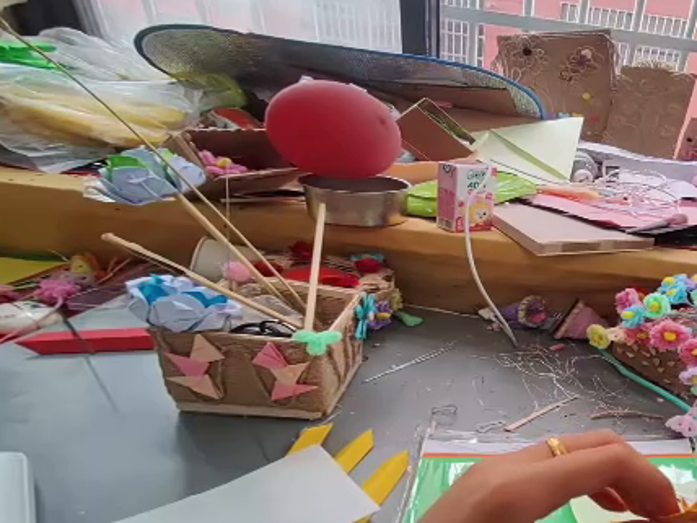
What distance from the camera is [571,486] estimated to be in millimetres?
140

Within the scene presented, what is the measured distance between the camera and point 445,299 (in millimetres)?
619

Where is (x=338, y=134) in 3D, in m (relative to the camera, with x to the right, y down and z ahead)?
(-0.002, -0.154, 0.559)

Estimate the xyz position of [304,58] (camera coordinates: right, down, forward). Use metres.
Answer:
(-0.044, -0.394, 0.941)

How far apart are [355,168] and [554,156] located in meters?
0.382

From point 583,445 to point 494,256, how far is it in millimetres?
400

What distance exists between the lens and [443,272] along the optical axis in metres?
0.617

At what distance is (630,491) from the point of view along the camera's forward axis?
0.139 m

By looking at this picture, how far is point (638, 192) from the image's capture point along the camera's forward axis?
673mm

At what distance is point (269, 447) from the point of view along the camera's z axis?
405 mm

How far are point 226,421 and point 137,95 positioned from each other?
24.58 inches

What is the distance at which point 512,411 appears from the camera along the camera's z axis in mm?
411

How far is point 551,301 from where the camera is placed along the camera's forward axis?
0.561 metres

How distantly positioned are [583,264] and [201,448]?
0.363 metres

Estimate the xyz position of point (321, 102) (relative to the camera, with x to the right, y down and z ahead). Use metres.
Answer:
(-0.014, -0.184, 0.545)

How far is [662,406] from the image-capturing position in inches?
15.48
